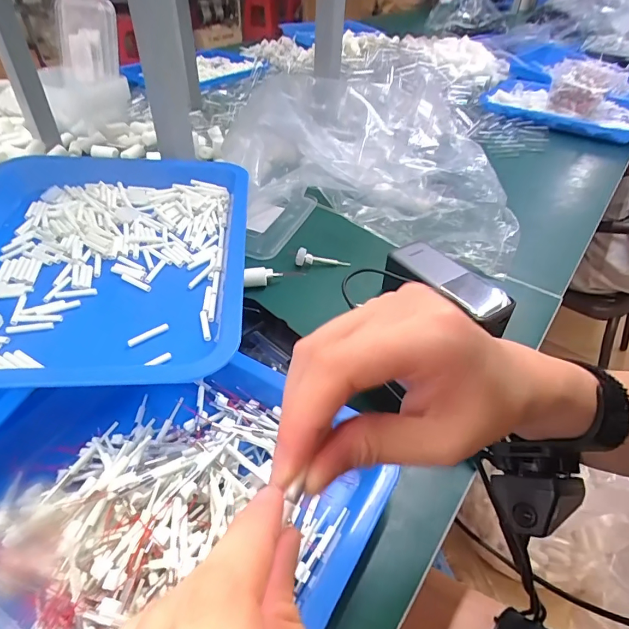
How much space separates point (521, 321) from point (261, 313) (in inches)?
11.42

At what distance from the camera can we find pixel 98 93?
770 millimetres

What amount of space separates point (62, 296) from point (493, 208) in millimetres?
422

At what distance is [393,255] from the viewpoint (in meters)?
0.44

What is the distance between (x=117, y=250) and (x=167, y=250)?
0.143 feet

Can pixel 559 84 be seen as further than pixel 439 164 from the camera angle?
Yes

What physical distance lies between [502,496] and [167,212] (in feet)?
1.29

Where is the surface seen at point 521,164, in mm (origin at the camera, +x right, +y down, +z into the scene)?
(362, -264, 756)

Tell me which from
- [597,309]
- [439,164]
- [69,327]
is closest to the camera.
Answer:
[69,327]

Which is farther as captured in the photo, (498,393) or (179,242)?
(179,242)

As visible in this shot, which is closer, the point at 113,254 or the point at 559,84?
the point at 113,254

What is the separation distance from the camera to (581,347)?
1404 millimetres

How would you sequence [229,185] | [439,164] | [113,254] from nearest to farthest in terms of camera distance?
[113,254] → [229,185] → [439,164]

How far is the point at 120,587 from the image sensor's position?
0.22m

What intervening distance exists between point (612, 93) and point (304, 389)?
1106mm

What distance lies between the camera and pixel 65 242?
15.64 inches

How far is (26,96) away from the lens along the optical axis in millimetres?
664

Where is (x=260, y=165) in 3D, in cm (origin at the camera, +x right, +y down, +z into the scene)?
(-7.2, -19.7, 56.9)

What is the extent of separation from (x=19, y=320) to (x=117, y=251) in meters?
0.10

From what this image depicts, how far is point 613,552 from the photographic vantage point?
87.1cm

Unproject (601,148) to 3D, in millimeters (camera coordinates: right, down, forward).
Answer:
(525, -304, 789)

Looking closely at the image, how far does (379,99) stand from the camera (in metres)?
0.58

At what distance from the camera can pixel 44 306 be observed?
1.100ft
